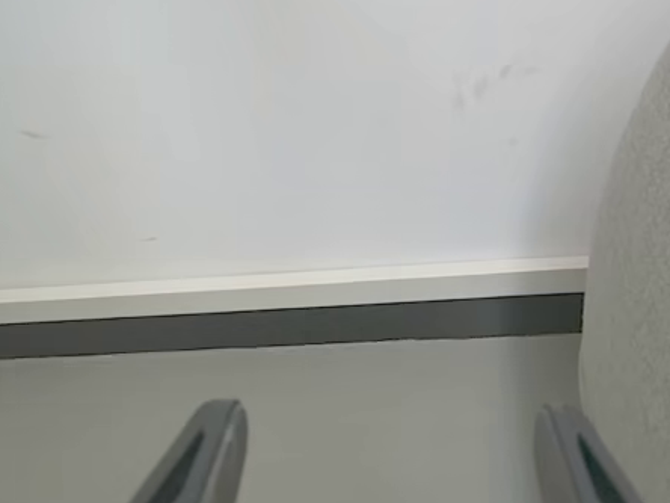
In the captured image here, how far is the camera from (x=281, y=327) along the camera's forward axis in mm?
585

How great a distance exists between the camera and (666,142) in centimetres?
25.2

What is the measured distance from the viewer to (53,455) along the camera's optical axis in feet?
1.771

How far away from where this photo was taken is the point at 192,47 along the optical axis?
18.04 inches

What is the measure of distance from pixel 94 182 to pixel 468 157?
250mm

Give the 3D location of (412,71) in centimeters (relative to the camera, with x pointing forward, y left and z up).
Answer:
(45.3, -4.6, 10.4)

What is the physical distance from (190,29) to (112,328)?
25.9 centimetres

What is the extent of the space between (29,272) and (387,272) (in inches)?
10.60

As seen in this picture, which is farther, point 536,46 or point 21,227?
point 21,227

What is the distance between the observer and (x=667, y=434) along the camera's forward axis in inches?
8.40

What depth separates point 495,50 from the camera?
44.0cm

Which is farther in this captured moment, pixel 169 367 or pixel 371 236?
pixel 169 367

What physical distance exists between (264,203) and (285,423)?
0.522 ft

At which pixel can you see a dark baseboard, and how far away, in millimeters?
(43, 340), 616 millimeters

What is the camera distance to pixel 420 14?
0.432 m

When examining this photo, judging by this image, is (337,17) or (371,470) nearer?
(337,17)

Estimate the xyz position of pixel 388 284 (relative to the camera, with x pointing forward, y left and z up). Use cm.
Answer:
(53.9, -3.8, -2.4)

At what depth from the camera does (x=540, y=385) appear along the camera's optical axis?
1.722 ft
